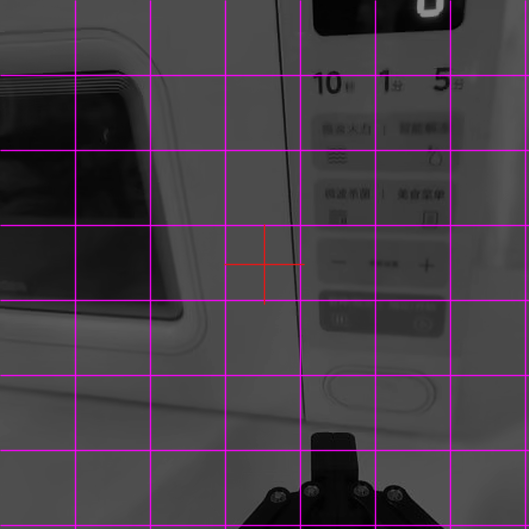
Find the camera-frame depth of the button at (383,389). Approximately 24.2 centimetres.
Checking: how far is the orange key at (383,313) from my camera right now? Approximately 22.0 centimetres.
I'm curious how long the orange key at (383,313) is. Approximately 5.8 centimetres.
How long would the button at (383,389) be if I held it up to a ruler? Approximately 5.7 centimetres.
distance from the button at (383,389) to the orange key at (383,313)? Approximately 4.6 centimetres.
